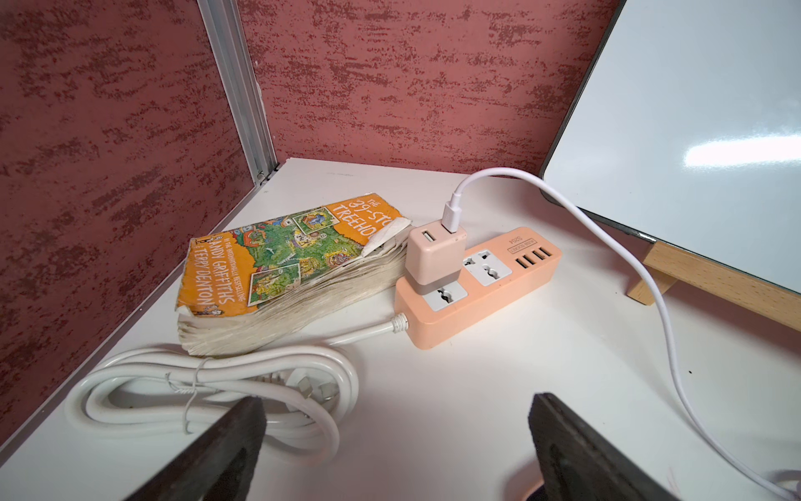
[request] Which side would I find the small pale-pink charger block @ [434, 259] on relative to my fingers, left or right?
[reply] right
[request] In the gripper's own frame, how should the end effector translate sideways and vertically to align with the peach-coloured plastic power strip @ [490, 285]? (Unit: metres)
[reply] right: 0.076 m, then down: 0.042 m
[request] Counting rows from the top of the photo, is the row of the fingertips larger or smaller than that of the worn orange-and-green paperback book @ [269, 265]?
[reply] larger
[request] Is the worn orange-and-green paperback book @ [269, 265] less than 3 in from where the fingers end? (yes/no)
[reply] no
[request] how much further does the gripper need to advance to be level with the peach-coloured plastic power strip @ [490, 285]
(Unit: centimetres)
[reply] around 13.1 cm
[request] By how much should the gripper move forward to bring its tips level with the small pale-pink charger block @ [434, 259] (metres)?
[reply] around 0.113 m
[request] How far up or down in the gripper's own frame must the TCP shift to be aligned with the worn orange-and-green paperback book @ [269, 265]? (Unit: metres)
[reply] down: 0.033 m
